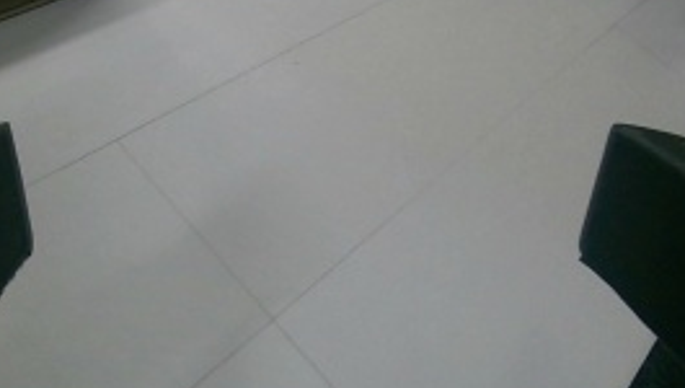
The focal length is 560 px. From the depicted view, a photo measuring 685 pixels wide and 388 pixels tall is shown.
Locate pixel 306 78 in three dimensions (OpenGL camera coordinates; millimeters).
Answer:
(-17, 53, -259)

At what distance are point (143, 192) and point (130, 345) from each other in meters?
0.058

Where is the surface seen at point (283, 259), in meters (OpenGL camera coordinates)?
(-0.023, -0.024, -0.208)

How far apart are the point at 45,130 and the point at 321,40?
0.137 m

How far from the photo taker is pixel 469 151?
0.887ft

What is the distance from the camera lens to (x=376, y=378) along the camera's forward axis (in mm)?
197

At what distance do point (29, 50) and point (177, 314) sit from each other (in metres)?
0.129

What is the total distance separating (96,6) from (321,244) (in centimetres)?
14.9

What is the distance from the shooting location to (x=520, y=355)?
8.77 inches

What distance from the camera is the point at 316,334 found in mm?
198

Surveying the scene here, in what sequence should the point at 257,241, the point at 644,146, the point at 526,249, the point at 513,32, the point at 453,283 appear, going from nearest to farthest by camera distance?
1. the point at 644,146
2. the point at 257,241
3. the point at 453,283
4. the point at 526,249
5. the point at 513,32

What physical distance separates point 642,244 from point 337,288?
0.137 m

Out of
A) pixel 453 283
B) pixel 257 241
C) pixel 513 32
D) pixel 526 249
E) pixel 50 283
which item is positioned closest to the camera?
pixel 50 283

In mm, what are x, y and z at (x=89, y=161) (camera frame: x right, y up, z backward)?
(-95, 12, -201)

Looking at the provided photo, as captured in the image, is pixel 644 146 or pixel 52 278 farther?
pixel 52 278

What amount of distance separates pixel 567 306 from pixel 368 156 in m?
0.102

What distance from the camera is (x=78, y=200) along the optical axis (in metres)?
0.192

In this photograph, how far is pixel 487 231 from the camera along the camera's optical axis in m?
0.249

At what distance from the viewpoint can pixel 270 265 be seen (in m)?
0.205

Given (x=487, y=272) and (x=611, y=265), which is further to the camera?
(x=487, y=272)

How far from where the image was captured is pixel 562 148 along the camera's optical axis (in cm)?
29.4

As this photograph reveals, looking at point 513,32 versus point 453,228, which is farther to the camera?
point 513,32

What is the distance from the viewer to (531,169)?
0.278 metres
